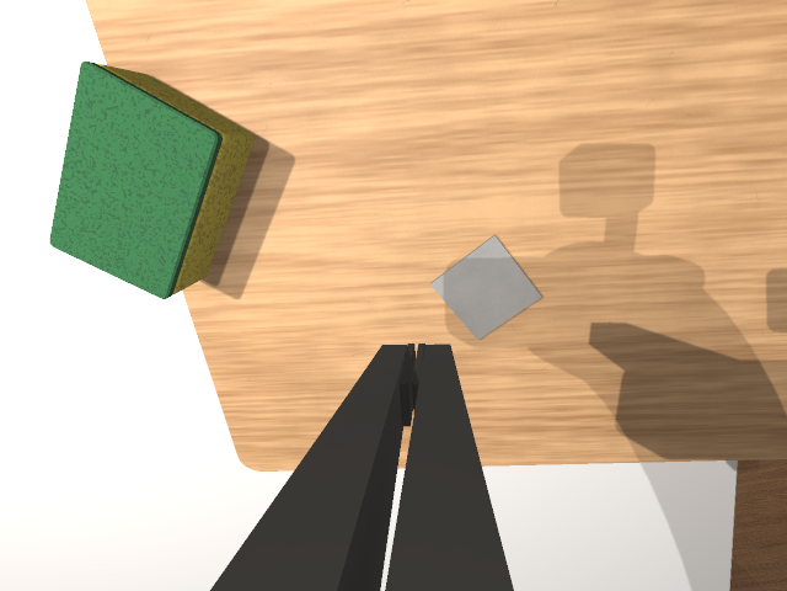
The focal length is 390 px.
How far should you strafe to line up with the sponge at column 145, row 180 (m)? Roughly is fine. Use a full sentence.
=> To be in line with the sponge at column 145, row 180, the fingertips should slide 0.15m left.
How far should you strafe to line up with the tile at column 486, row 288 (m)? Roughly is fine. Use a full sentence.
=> To be in line with the tile at column 486, row 288, the fingertips should slide 0.03m right.
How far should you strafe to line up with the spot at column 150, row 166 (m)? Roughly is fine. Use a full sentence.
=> To be in line with the spot at column 150, row 166, the fingertips should slide 0.14m left.
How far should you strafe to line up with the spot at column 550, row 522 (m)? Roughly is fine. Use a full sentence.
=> To be in line with the spot at column 550, row 522, the fingertips should slide 0.10m right.
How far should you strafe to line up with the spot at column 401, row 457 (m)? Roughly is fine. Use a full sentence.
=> To be in line with the spot at column 401, row 457, the fingertips should slide 0.03m left.
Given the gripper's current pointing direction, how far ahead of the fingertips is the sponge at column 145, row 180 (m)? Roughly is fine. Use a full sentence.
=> Along the tool axis, the sponge at column 145, row 180 sits beyond the tool tip by 0.11m.
